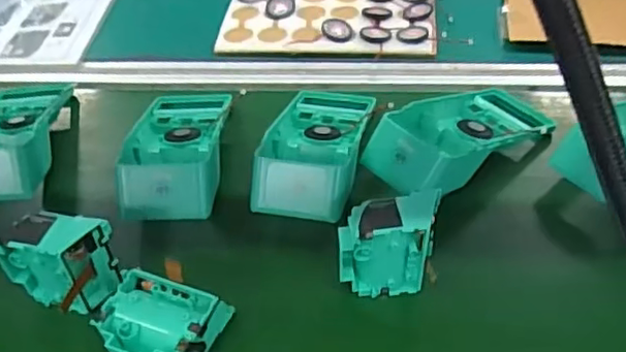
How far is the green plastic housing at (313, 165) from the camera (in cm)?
57.6
